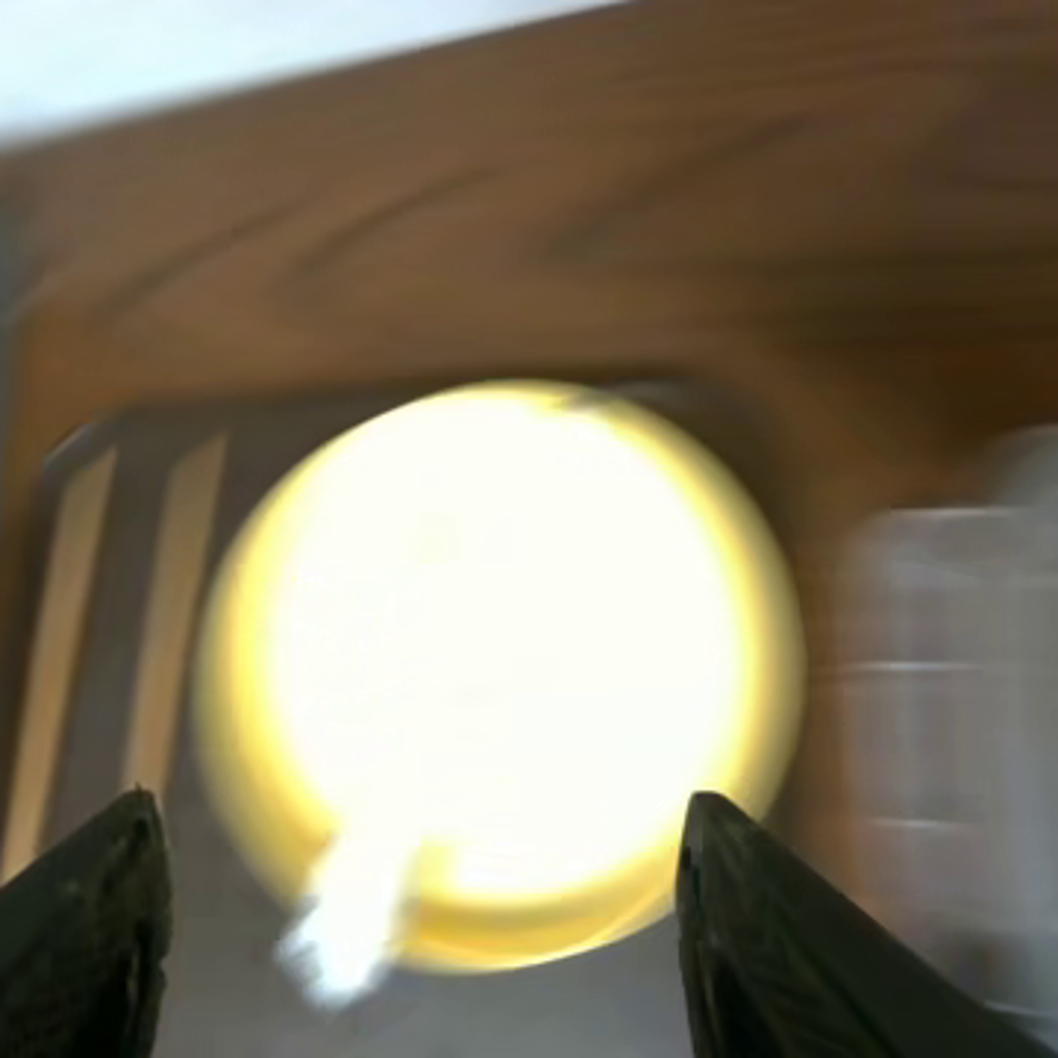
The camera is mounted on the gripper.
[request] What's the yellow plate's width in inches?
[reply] 8
